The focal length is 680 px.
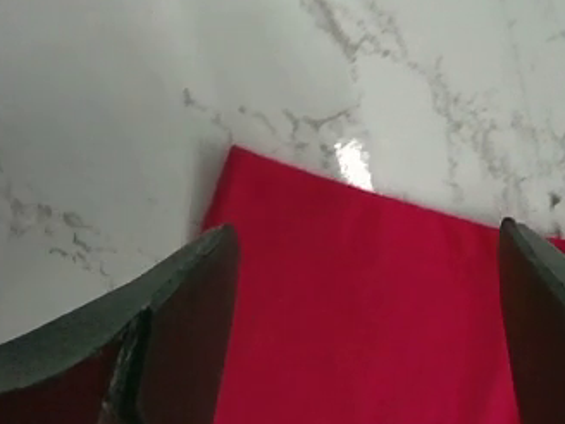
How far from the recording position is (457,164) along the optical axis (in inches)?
8.90

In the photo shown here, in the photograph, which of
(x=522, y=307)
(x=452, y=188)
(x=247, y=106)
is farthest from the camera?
(x=452, y=188)

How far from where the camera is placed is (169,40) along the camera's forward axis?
0.174 meters

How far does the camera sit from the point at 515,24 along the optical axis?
0.239m

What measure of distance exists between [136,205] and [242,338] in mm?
45

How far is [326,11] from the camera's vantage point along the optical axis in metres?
0.197

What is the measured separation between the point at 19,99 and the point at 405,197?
11.5cm

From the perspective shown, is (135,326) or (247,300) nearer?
(135,326)

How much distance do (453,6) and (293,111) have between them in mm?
76

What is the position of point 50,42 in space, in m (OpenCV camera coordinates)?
(-0.053, -0.039, 0.160)

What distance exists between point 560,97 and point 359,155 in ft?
0.338

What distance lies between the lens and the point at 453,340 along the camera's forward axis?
0.732ft

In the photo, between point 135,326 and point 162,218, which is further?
point 162,218

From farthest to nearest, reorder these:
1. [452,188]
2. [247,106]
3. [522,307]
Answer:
[452,188]
[247,106]
[522,307]

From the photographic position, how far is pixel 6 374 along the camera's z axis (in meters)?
0.075

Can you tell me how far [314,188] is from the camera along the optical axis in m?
0.195

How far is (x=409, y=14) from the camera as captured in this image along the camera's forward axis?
0.213 metres

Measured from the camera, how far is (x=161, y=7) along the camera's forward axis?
17.2 cm

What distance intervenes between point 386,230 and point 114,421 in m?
0.136

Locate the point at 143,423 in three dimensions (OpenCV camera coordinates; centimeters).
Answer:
(-1.8, 2.8, 9.4)

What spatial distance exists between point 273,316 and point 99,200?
0.057 metres

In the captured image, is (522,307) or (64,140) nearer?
(522,307)

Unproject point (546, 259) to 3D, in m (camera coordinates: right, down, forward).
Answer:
(0.046, 0.008, 0.113)
